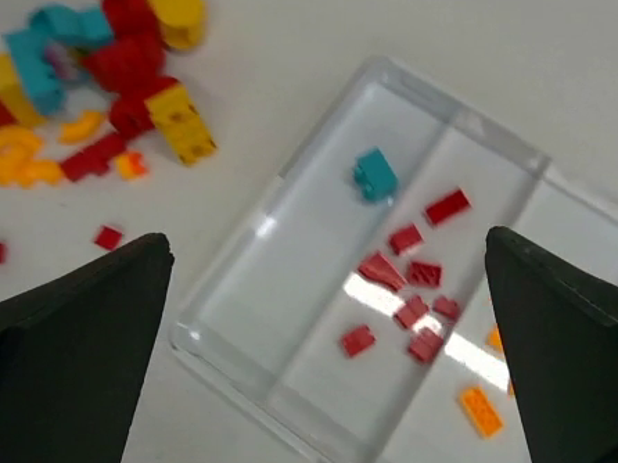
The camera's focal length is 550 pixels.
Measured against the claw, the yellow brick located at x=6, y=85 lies left.
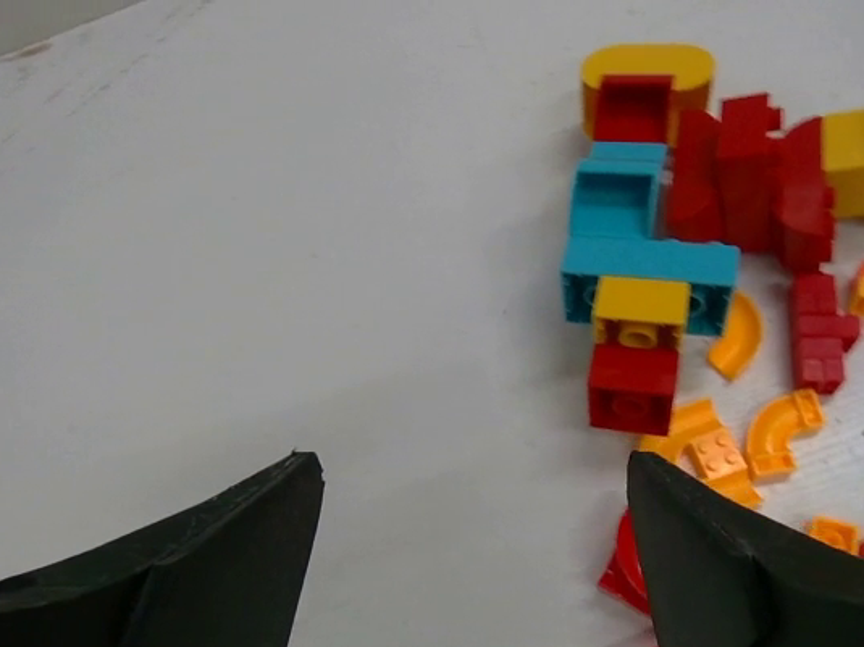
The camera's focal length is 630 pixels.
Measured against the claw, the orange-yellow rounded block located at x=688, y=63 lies right.
